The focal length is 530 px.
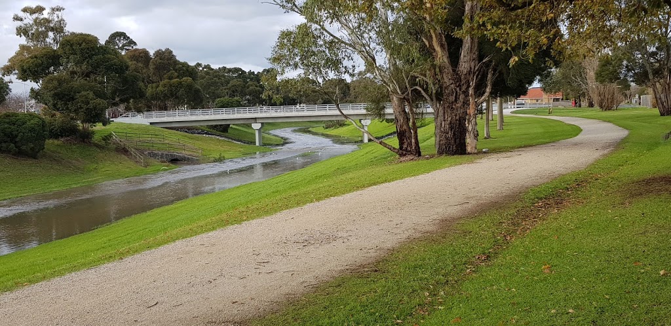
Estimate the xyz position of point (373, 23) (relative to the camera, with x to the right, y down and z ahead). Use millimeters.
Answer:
(1566, -5813, 22172)

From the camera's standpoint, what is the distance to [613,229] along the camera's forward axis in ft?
29.6

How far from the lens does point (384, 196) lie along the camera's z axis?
14.7 m

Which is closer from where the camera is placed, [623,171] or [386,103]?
[623,171]

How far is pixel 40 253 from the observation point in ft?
54.0

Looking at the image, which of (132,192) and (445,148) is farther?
(132,192)

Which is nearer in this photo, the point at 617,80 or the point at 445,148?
the point at 445,148

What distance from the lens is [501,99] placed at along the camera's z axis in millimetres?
37375

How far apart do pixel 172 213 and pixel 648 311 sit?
61.2 ft

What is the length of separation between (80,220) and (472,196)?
18.0 metres

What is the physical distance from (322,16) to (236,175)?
63.7ft

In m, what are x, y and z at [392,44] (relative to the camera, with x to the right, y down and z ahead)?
(2.32, -4.88, 21.88)

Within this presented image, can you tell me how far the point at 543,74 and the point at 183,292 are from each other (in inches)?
1021

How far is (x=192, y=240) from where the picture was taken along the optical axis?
11539 mm

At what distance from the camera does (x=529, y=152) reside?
21.7 metres

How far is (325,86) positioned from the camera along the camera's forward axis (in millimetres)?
24141

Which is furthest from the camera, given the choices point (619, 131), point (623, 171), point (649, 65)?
point (649, 65)

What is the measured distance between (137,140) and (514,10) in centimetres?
4519

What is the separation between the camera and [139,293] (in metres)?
7.79

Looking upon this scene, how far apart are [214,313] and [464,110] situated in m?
17.7

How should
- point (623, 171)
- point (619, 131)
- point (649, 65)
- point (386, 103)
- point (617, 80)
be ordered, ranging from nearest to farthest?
point (623, 171) → point (619, 131) → point (386, 103) → point (649, 65) → point (617, 80)

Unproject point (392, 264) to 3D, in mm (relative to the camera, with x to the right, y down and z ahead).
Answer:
(881, 1574, 8297)

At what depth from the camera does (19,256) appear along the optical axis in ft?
53.9
